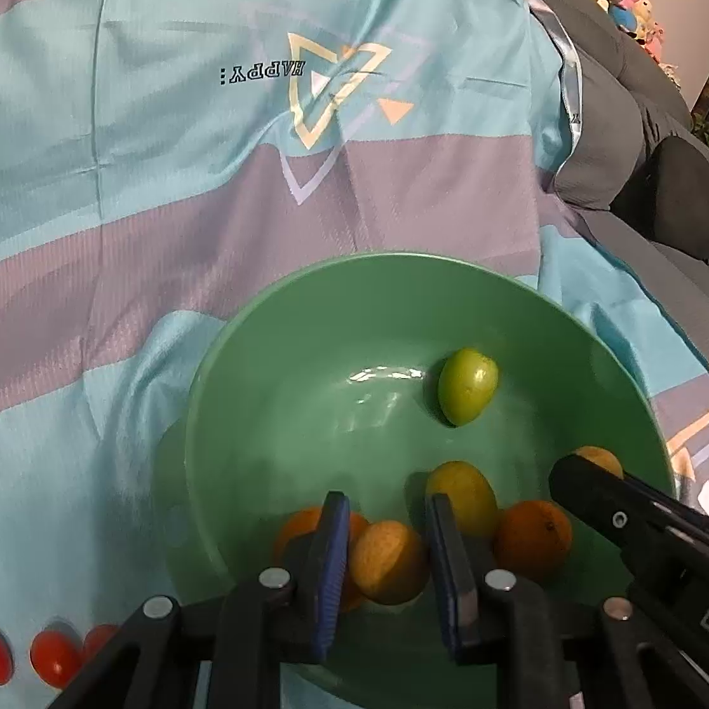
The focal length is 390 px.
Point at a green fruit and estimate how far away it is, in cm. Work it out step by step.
Pixel: (467, 385)
Endpoints: (448, 421), (481, 353)
Apparent size = sqrt((481 - 448)**2 + (421 - 353)**2) = 76 px
Real size ~ 4.4 cm
Distance = focal length * real size / apparent size = 390 * 4.4 / 76 = 22.6 cm
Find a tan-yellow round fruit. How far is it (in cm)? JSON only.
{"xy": [391, 563], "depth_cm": 9.8}
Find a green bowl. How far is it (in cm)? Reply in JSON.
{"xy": [290, 399], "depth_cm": 19.4}
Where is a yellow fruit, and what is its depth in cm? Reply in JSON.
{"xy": [464, 495], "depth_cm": 17.4}
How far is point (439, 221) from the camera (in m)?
0.318
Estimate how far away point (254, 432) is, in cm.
17.4
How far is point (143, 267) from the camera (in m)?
0.223
